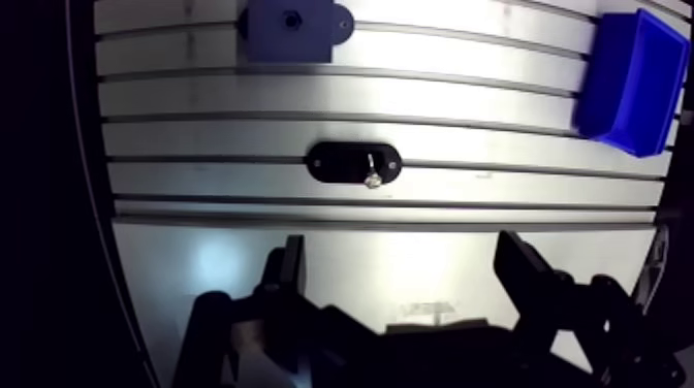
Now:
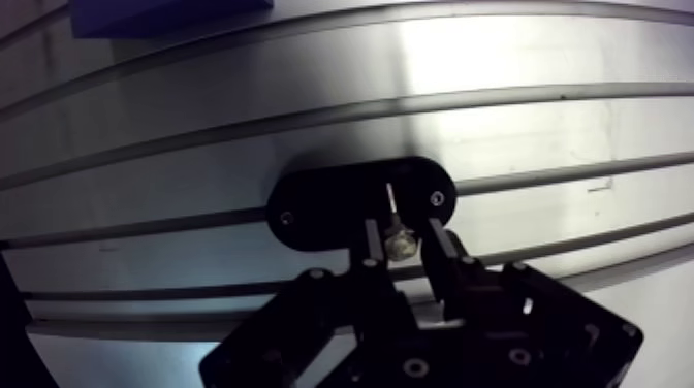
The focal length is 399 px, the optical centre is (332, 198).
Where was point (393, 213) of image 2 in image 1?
[371, 167]
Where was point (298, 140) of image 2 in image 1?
[330, 126]
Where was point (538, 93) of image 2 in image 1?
[454, 122]
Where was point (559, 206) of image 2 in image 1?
[457, 182]
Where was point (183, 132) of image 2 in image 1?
[269, 111]
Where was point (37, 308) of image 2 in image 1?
[123, 205]
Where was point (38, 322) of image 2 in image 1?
[121, 216]
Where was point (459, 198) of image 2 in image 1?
[403, 167]
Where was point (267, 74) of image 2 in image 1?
[321, 91]
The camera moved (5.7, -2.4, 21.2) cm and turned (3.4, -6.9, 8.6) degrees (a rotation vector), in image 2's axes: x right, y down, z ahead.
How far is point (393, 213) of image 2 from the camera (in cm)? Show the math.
In image 1: (371, 167)
Lens distortion: small
Corrected for the turn = (371, 167) rotated by (-3.4, 6.9, -8.6) degrees = (417, 181)
Shift in y = 181 − 213 = -32 px
Pixels from centre = 181 − 198 = -17 px
Depth = (focal length × move down − pixels from centre × move ahead) / shift = (399 × (-2.4) − (-17) × 21.2) / (-32) = (-957.6 − (-360.4)) / (-32) = -597.2 / (-32) = 18.7 cm
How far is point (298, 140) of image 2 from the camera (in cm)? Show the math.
In image 1: (330, 126)
Lens distortion: small
Corrected for the turn = (330, 126) rotated by (-3.4, 6.9, -8.6) degrees = (369, 147)
Shift in x = 369 − 298 = 71 px
Pixels from centre = 369 − 332 = 37 px
Depth = (focal length × move right − pixels from centre × move ahead) / shift = (399 × 5.7 − 37 × 21.2) / 71 = (2274.3 − 784.4) / 71 = 1489.9 / 71 = 21.0 cm
